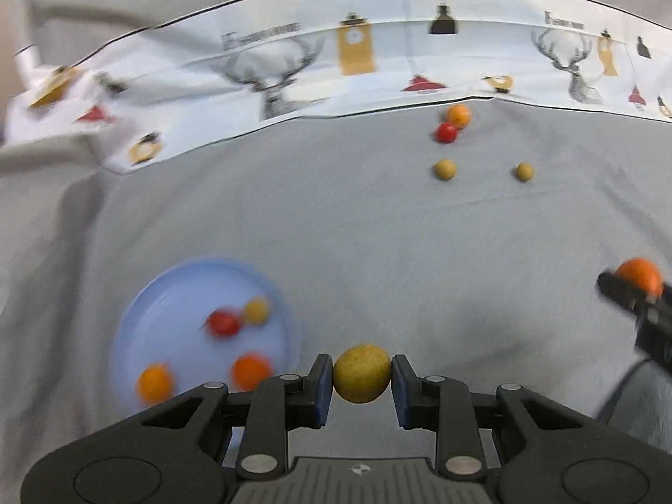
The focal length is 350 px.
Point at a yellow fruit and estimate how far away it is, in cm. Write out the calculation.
Position in the image: (362, 372)
Endpoints: (361, 344), (361, 403)
Apparent span = 403 - 344 = 59 px
True span ~ 2.3 cm
Distance = focal length * true span / apparent span = 350 * 2.3 / 59 = 13.6 cm
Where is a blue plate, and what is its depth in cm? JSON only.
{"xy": [162, 328], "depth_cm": 30.6}
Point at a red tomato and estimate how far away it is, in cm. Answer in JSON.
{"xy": [224, 323], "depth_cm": 29.5}
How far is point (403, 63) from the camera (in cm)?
52.6
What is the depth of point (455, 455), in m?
0.063
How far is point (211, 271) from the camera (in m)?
0.330
